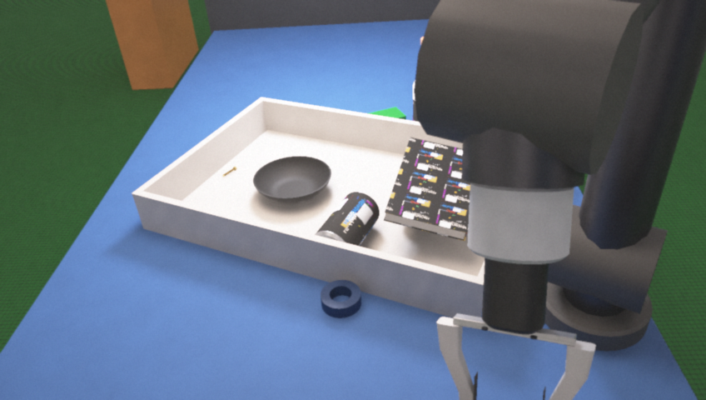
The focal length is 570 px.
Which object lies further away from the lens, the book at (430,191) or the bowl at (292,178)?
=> The bowl is the farther one.
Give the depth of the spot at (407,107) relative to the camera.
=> Around 134.0 centimetres.
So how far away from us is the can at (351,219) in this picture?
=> Roughly 88.0 centimetres.
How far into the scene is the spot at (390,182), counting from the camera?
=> I'd say 107.4 centimetres.
